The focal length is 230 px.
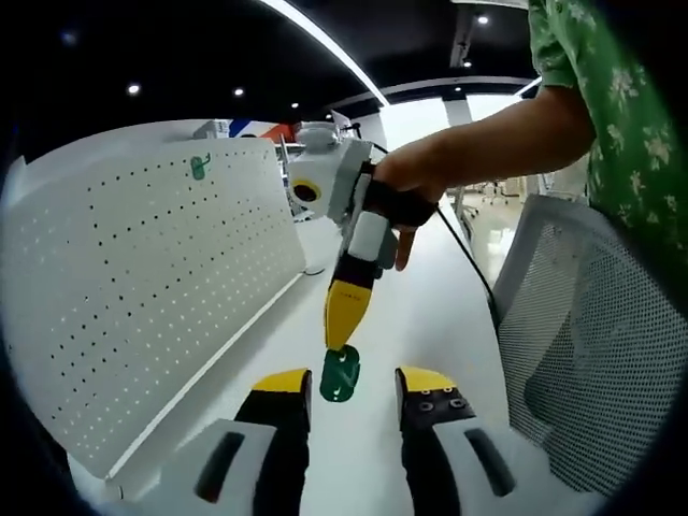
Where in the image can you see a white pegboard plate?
[151, 269]

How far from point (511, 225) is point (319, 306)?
3.305m

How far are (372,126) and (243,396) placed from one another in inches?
237.74

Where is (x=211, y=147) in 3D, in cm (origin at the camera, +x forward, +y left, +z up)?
(32.8, 26.0, 21.7)

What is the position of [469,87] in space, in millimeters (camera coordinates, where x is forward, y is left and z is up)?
(3638, -2854, 4196)

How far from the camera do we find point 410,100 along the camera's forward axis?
4.467m

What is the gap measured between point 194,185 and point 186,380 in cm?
32.3

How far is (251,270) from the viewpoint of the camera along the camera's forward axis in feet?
1.416

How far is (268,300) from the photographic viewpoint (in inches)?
18.58

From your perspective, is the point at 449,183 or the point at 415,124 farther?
the point at 415,124

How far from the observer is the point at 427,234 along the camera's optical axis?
2.201 ft

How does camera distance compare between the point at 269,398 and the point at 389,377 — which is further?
the point at 389,377

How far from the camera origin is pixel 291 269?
1.841ft

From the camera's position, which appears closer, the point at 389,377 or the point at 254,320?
the point at 389,377

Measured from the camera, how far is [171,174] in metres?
0.259

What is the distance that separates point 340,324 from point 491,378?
191 mm

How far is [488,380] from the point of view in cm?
19.2

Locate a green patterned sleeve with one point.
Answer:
(556, 62)

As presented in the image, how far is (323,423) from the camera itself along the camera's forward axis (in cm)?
19.8
